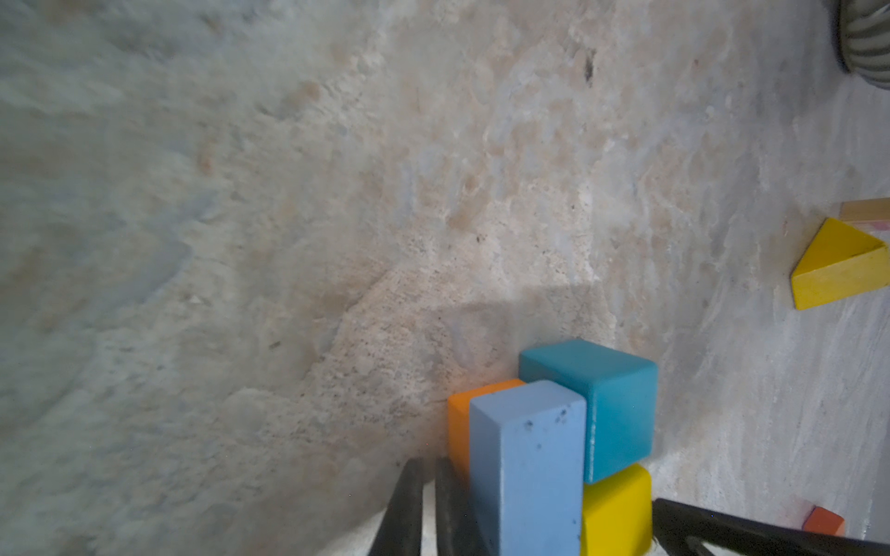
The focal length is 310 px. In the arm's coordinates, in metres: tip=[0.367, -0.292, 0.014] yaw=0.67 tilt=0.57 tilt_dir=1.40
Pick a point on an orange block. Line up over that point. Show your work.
Orange block: at (459, 402)
Going straight down, the gripper lands at: (420, 466)
Gap right in the picture ~ 0.010 m
Gap up in the picture ~ 0.021 m
Picture right, in the arm's axes = (cos(yaw), sin(yaw)) = (cos(0.67), sin(0.67)) = (0.784, 0.621)
Picture up, in the arm's axes = (-sin(yaw), cos(yaw)) = (-0.621, 0.784)
Move = gap right * picture right + gap up * picture up = 0.010 * (0.784, 0.621) + 0.021 * (-0.621, 0.784) = (-0.005, 0.023) m
New position = tip + move = (0.367, -0.292) + (-0.005, 0.023) = (0.362, -0.269) m
Distance to move = sqrt((-0.005)**2 + 0.023**2) = 0.024 m
Lined up already (within 0.02 m)? 0.024 >= 0.02, so no
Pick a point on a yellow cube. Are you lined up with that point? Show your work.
Yellow cube: at (616, 514)
Going straight down, the gripper lands at: (420, 466)
Gap right in the picture ~ 0.053 m
Gap up in the picture ~ -0.011 m
Picture right, in the arm's axes = (cos(yaw), sin(yaw)) = (cos(0.67), sin(0.67)) = (0.784, 0.621)
Picture up, in the arm's axes = (-sin(yaw), cos(yaw)) = (-0.621, 0.784)
Move = gap right * picture right + gap up * picture up = 0.053 * (0.784, 0.621) + (-0.011) * (-0.621, 0.784) = (0.048, 0.024) m
New position = tip + move = (0.367, -0.292) + (0.048, 0.024) = (0.415, -0.268) m
Distance to move = sqrt(0.048**2 + 0.024**2) = 0.054 m
Lined up (within 0.02 m)? 0.054 >= 0.02, so no
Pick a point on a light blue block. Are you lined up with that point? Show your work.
Light blue block: at (526, 421)
Going straight down, the gripper lands at: (420, 466)
Gap right in the picture ~ 0.015 m
Gap up in the picture ~ 0.024 m
Picture right, in the arm's axes = (cos(yaw), sin(yaw)) = (cos(0.67), sin(0.67)) = (0.784, 0.621)
Picture up, in the arm's axes = (-sin(yaw), cos(yaw)) = (-0.621, 0.784)
Move = gap right * picture right + gap up * picture up = 0.015 * (0.784, 0.621) + 0.024 * (-0.621, 0.784) = (-0.003, 0.028) m
New position = tip + move = (0.367, -0.292) + (-0.003, 0.028) = (0.364, -0.264) m
Distance to move = sqrt((-0.003)**2 + 0.028**2) = 0.028 m
Lined up (within 0.02 m)? 0.028 >= 0.02, so no
